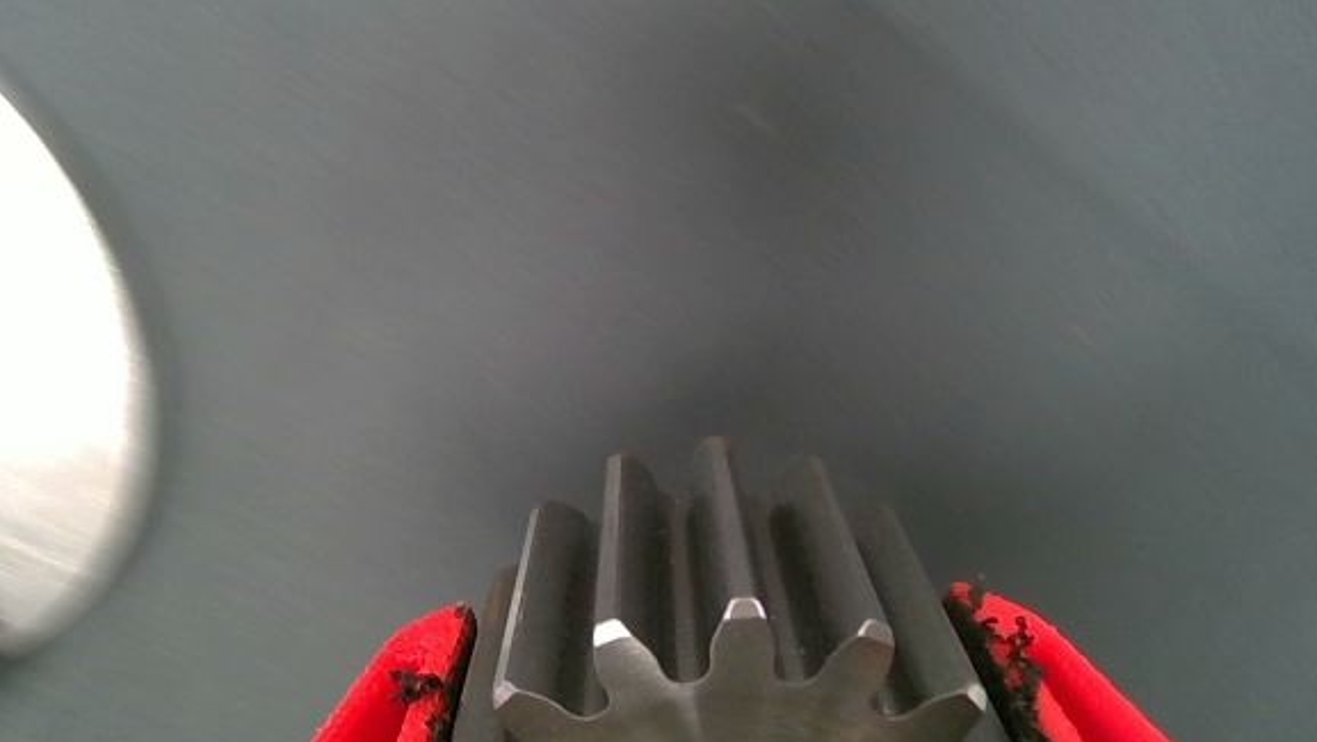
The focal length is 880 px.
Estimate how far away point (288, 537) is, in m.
0.162
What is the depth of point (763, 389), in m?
0.163
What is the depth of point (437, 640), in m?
0.082
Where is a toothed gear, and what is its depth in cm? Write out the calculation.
Location: (729, 736)
Endpoints: (464, 694), (982, 694)
Size in pixels = 982 - 464 = 518 px
Physical size ~ 4.4 cm
Distance from the camera = focal length * physical size / size in pixels = 880 * 4.4 / 518 = 7.5 cm
